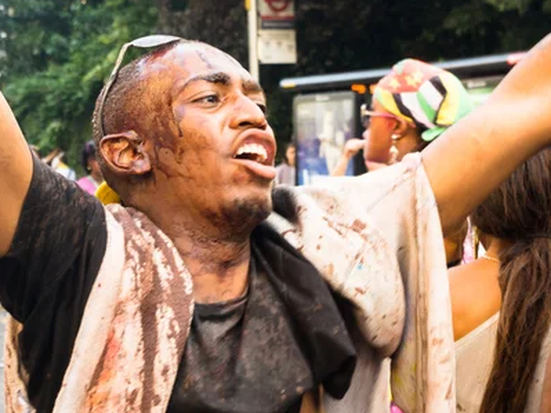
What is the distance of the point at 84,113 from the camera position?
22.2 m

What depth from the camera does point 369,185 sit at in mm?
2109

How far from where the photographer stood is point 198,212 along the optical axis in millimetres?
1994

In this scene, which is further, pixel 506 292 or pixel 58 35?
pixel 58 35

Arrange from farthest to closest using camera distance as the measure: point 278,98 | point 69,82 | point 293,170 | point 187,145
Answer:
point 69,82
point 278,98
point 293,170
point 187,145

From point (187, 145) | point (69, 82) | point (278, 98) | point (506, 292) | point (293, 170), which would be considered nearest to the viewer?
point (187, 145)

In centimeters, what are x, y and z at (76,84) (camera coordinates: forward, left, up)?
(2218, 413, 252)

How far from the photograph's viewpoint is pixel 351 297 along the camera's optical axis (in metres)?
1.98

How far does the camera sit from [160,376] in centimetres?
183

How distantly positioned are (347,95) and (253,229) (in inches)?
374

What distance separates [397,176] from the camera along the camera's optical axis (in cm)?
209

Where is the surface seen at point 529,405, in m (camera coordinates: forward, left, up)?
(2.96, -0.70, -0.55)

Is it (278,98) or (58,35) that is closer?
(278,98)

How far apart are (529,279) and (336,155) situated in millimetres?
8565

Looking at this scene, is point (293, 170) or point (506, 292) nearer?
point (506, 292)

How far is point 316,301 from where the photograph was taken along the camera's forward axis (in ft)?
6.43

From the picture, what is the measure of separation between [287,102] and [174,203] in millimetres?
16216

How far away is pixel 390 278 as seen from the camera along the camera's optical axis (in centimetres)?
201

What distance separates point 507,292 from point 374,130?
1.56m

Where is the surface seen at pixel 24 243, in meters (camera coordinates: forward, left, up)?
(1.79, 0.42, -0.06)

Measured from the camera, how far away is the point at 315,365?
1.97 meters

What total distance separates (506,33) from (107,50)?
393 inches

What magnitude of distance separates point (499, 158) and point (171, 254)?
66 cm
